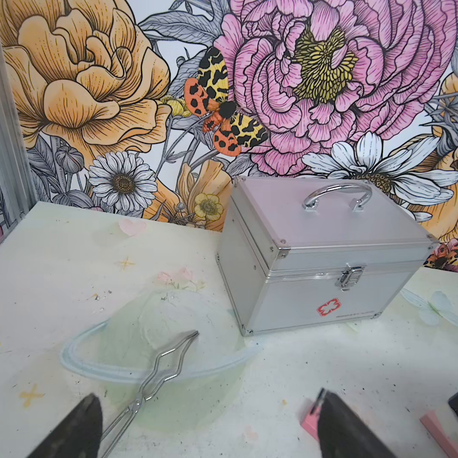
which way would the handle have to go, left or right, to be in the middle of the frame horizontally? left
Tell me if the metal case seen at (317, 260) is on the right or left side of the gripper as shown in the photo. right
